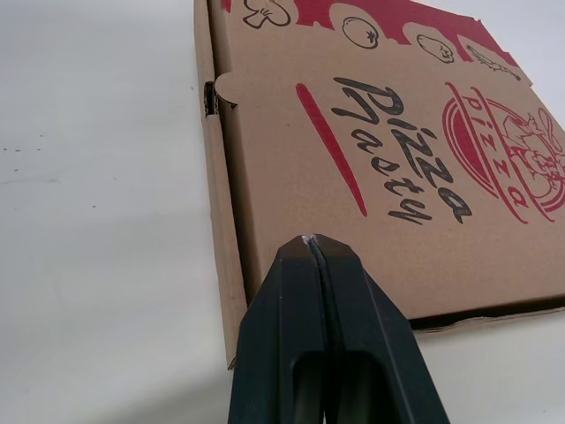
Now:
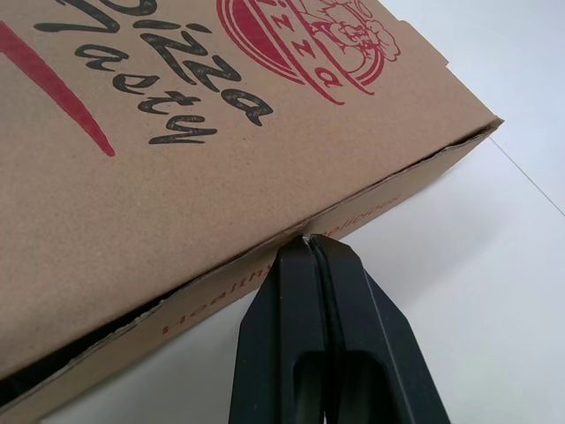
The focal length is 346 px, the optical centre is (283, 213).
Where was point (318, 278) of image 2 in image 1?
on the gripper
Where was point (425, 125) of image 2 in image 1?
out of view
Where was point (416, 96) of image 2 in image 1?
out of view
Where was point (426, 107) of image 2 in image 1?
out of view
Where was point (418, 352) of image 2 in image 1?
on the gripper
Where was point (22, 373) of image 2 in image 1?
on the gripper
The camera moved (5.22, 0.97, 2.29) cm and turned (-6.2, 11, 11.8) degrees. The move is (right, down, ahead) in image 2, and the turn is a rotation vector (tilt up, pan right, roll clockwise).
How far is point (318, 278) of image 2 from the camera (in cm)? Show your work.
Same point in image 1: it moves with the camera, so can't triangulate
Estimated depth ≈ 6.8 cm
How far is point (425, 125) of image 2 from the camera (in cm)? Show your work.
Same point in image 1: out of view, so can't triangulate
Estimated depth ≈ 11.9 cm
